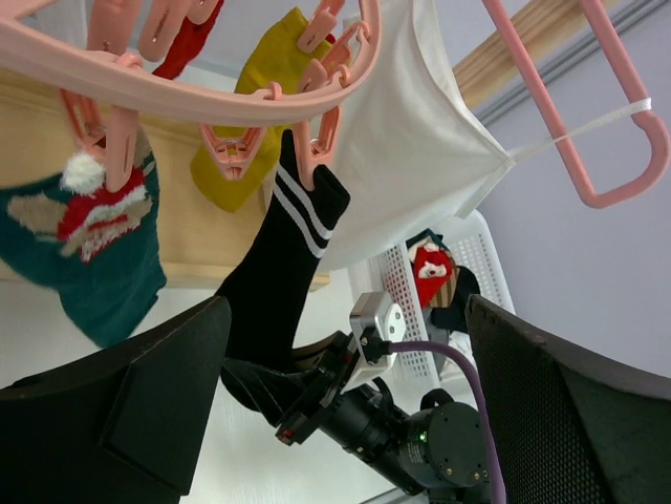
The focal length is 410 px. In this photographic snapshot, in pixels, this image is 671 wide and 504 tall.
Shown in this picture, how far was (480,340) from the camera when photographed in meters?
0.132

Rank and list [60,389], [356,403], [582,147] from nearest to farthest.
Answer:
[60,389]
[356,403]
[582,147]

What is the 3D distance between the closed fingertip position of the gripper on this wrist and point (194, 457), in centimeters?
6.7

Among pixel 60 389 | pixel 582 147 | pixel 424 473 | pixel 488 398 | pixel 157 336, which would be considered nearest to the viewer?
pixel 60 389

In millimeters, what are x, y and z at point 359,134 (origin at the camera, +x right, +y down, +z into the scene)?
(22, -139, 487)

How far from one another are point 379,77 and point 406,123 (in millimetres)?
60

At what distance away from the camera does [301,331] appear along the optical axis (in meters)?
0.619

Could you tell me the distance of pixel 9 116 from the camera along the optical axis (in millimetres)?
484

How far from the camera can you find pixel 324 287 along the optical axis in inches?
26.49

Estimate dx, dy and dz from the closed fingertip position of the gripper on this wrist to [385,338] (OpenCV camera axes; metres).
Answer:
(0.033, 0.046, 0.163)

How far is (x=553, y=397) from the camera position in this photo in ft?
0.277

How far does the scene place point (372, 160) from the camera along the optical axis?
48.4 centimetres

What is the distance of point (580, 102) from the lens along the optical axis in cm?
86.6

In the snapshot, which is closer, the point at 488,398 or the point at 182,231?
the point at 488,398

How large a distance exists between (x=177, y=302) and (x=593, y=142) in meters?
0.855

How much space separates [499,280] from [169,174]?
2.029 ft

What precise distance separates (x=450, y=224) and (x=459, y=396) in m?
0.340

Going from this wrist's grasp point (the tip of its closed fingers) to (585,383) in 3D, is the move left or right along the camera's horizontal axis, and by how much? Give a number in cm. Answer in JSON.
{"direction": "right", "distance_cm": 4.3}

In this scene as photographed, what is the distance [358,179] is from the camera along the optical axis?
514 millimetres

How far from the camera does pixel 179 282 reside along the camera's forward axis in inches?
20.29

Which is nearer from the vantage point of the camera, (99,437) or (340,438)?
(99,437)

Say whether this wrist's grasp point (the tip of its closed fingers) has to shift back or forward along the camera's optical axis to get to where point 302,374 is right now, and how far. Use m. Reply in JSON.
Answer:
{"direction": "forward", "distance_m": 0.188}

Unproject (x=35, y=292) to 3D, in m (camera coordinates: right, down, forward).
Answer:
(-0.334, 0.043, 0.442)

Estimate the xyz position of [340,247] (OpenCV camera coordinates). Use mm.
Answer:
(-1, -6, 505)

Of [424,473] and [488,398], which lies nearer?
[488,398]

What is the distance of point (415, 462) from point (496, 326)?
228mm

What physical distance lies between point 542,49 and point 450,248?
0.546 meters
